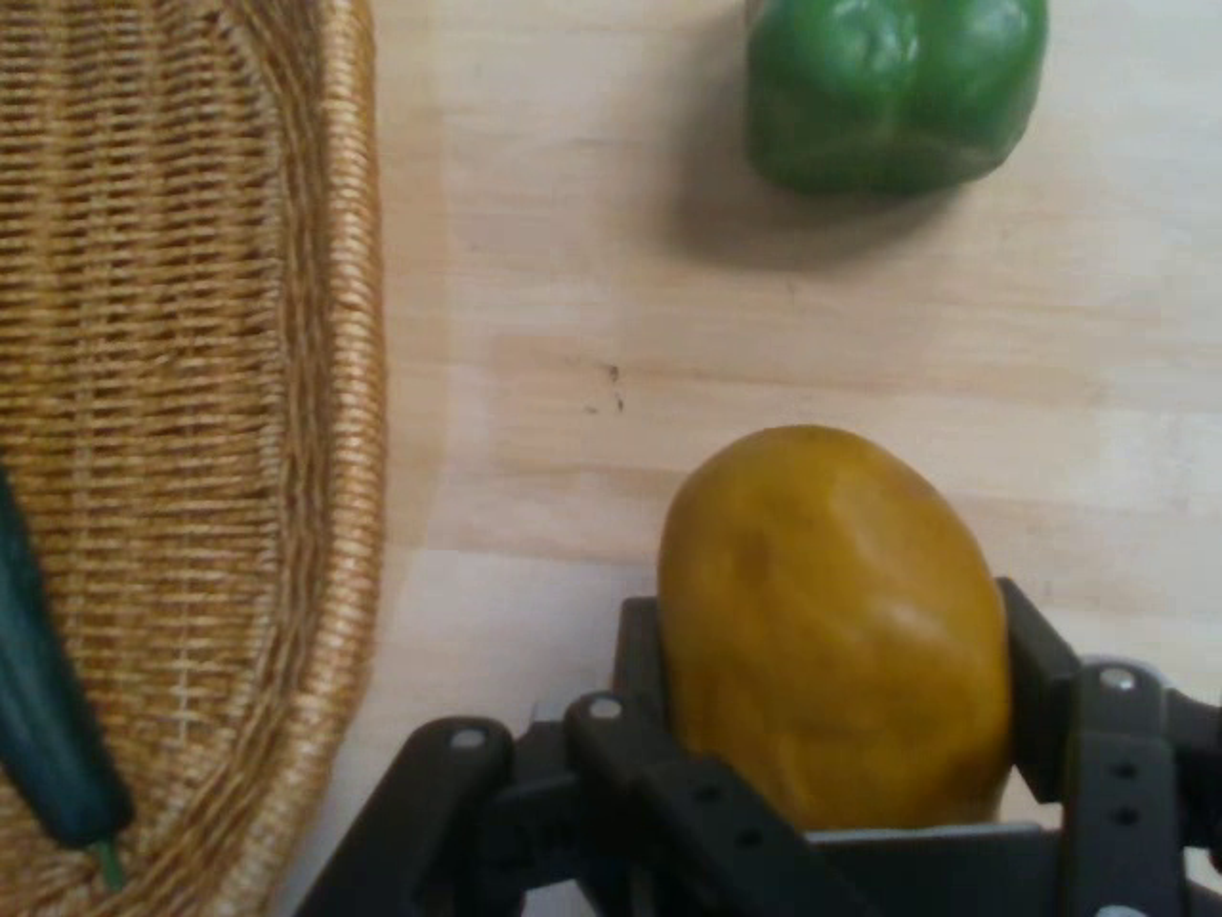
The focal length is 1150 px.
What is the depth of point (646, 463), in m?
0.281
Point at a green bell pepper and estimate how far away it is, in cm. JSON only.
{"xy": [896, 86], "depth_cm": 24.4}
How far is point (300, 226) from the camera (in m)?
0.297
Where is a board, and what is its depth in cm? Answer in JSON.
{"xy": [575, 344], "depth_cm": 29.0}
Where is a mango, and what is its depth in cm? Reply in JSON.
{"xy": [835, 619], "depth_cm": 15.2}
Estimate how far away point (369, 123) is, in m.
0.237
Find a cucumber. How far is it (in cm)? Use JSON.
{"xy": [42, 709], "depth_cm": 26.0}
